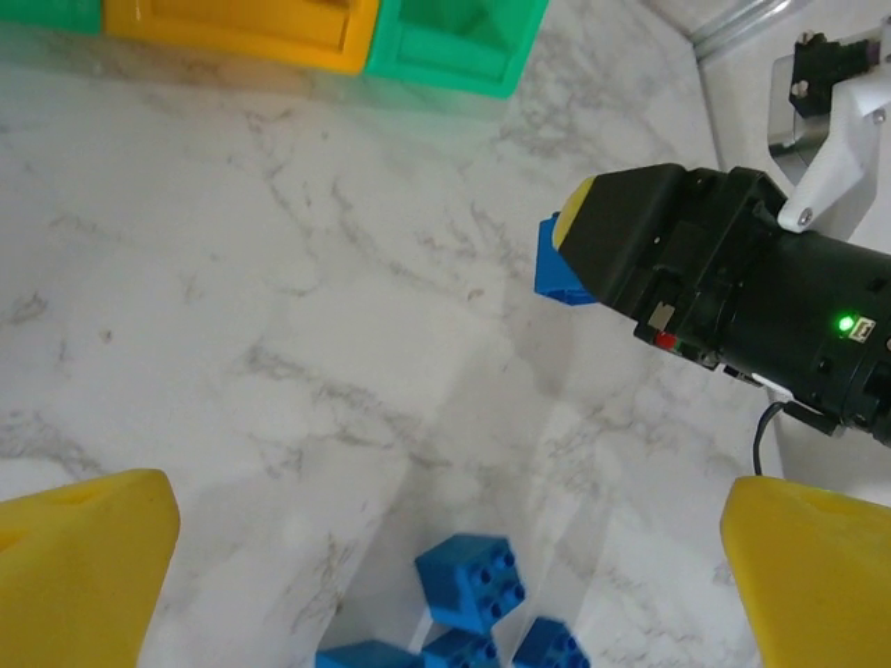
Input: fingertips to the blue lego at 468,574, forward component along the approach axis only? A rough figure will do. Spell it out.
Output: nine centimetres
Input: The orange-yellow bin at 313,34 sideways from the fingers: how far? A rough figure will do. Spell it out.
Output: left: seven centimetres
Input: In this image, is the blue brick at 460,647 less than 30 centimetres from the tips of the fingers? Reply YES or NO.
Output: YES
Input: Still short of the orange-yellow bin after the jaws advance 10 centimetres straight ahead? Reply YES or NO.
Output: YES
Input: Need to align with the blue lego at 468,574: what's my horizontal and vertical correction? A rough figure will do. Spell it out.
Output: right: one centimetre, then down: fourteen centimetres
